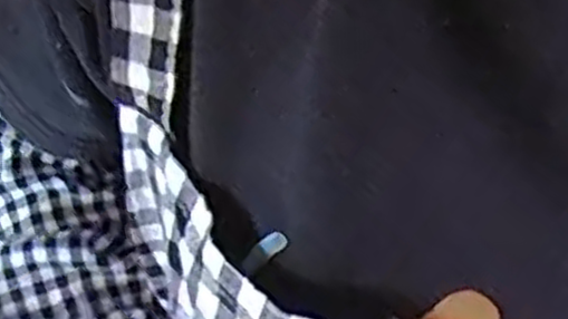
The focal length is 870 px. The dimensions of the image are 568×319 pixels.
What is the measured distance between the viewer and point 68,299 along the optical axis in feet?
1.214

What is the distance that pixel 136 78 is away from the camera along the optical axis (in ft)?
0.810

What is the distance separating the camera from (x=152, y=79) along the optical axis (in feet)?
0.797

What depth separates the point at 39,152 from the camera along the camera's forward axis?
38.7 centimetres

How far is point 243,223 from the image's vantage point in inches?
8.84

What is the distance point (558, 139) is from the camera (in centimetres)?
19.5

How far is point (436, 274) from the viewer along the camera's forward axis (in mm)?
213

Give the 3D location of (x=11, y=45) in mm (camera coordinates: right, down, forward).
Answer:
(-118, -50, 367)

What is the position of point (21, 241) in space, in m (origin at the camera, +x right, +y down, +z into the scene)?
(-0.112, 0.035, 0.362)

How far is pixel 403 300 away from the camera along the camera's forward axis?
0.216m

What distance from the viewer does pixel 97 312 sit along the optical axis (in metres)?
0.363

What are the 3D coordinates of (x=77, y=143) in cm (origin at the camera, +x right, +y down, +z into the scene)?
(-9.0, -0.7, 37.3)
